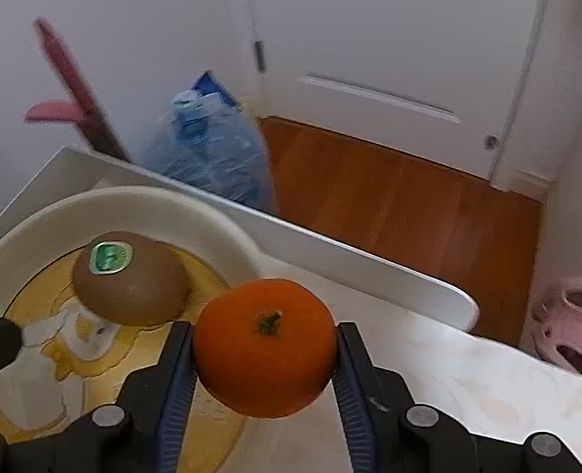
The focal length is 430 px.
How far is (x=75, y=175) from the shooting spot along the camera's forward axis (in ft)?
0.870

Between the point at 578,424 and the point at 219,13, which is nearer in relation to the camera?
the point at 578,424

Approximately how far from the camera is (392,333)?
20.6 cm

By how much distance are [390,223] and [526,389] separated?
987 millimetres

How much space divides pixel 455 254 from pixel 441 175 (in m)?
0.280

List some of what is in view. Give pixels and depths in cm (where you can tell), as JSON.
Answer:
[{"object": "blue water bottle", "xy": [211, 150]}, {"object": "white table", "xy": [399, 279], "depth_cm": 19.4}, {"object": "small orange mandarin", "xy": [265, 348], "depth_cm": 10.1}]

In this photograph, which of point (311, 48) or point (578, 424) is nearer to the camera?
point (578, 424)

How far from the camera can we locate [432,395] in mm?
187

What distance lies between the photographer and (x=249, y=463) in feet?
0.488

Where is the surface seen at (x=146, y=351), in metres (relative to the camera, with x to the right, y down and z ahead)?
(-0.074, 0.060, 0.206)

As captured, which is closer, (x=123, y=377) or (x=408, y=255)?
(x=123, y=377)

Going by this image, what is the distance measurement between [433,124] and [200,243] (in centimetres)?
107.4

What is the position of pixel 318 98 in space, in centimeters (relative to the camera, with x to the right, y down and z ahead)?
(8.6, -42.3, 125.8)

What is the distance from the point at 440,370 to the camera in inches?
7.63

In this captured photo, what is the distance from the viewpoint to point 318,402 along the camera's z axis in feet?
0.630

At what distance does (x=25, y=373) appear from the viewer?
198 mm

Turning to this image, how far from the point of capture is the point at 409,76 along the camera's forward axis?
1048 mm

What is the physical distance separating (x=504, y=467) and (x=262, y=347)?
0.063 meters
